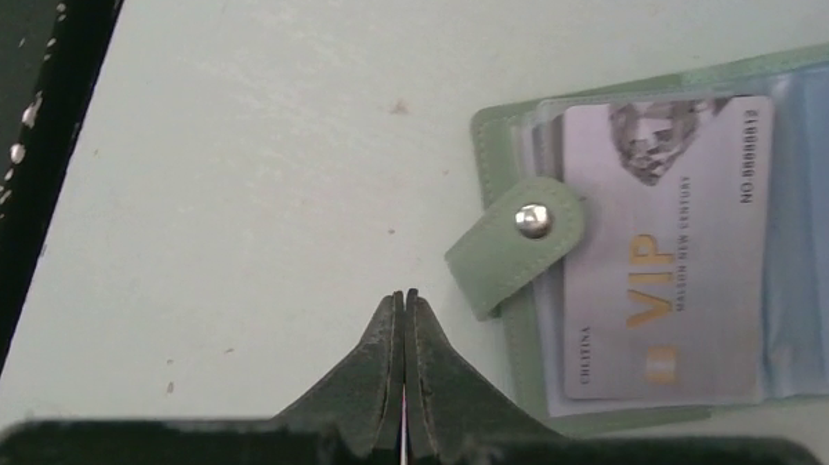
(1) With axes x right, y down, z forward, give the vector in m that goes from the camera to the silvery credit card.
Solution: (0.071, -0.023, 0.165)
